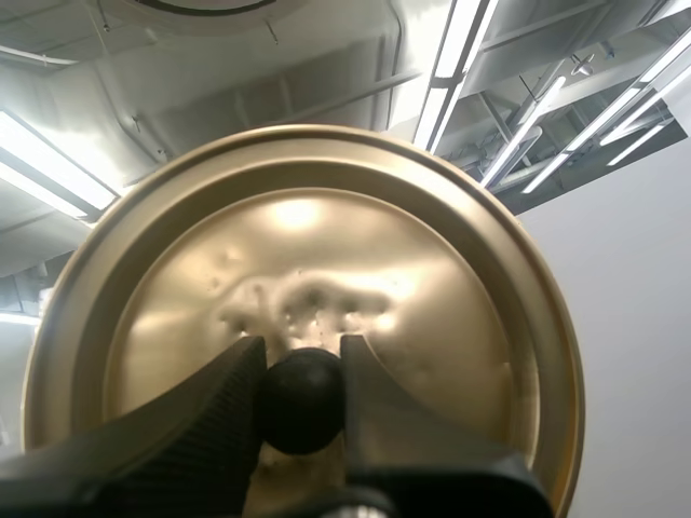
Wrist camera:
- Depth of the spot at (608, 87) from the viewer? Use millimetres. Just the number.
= 3935
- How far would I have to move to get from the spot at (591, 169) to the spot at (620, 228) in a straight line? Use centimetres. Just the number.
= 555.8
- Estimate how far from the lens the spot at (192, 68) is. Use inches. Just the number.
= 71.0
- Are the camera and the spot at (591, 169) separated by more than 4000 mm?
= Yes
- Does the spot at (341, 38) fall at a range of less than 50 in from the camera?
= No
